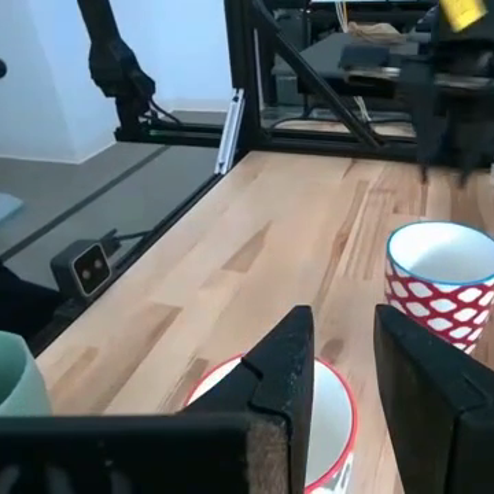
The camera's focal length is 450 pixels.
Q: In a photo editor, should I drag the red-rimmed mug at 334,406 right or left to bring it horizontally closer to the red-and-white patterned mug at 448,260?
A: Right
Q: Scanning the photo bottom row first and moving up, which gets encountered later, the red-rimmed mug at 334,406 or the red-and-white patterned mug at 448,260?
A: The red-and-white patterned mug
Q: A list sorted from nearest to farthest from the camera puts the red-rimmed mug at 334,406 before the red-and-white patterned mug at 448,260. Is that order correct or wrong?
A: Correct
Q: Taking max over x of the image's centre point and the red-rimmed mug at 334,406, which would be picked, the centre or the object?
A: The object
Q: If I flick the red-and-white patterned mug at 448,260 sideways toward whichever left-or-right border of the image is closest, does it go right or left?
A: Right
